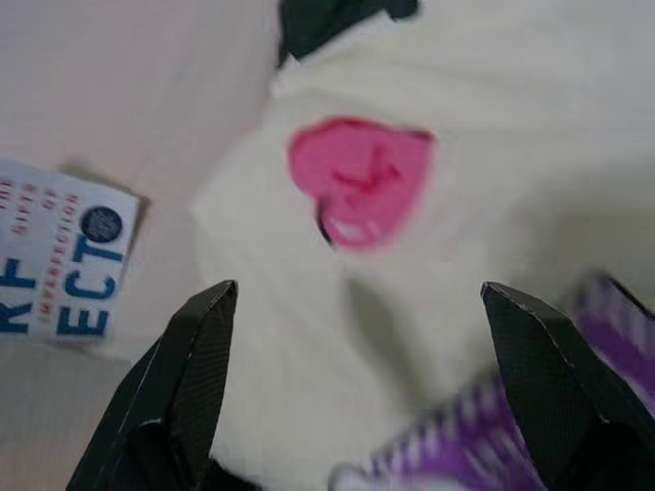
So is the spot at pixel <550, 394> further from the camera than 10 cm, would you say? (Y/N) N
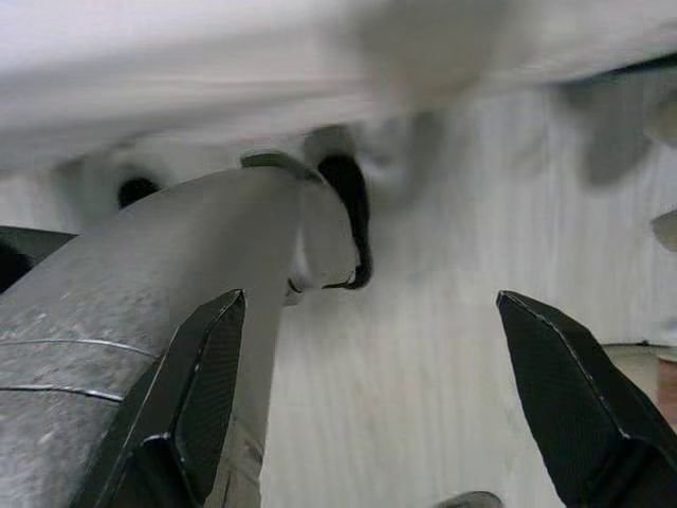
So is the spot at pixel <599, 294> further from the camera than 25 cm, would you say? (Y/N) Y
